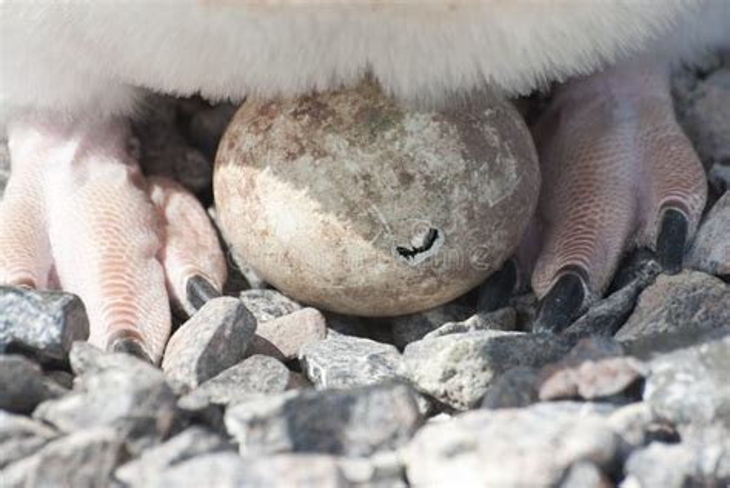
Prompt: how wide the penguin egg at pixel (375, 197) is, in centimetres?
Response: roughly 4.7 cm

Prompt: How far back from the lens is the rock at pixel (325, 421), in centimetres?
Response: roughly 32.4 cm

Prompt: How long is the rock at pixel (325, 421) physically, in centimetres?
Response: roughly 3.3 cm

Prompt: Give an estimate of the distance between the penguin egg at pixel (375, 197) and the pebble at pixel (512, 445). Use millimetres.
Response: roughly 86 mm

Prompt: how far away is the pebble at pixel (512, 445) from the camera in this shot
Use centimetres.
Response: roughly 31.2 cm

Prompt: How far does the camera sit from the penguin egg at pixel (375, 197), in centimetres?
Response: roughly 38.3 cm

